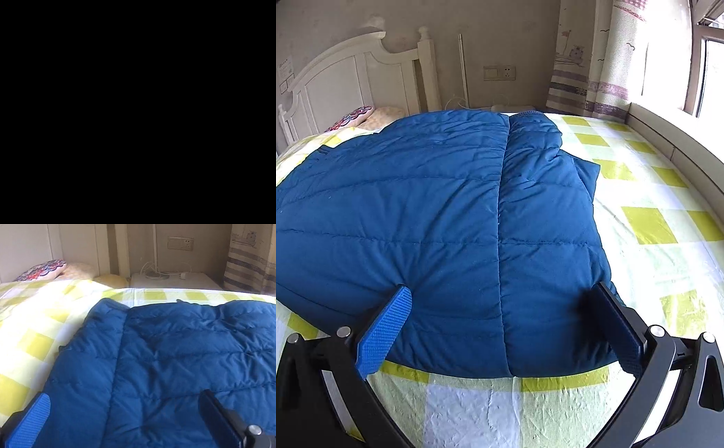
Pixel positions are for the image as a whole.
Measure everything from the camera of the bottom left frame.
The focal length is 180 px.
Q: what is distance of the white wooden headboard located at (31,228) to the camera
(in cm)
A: roughly 92 cm
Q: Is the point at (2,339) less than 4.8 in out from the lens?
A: no
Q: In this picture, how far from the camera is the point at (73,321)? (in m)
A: roughly 0.37 m
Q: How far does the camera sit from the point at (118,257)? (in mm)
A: roughly 1080 mm
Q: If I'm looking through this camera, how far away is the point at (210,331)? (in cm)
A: roughly 23 cm
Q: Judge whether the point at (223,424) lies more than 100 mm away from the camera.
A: no
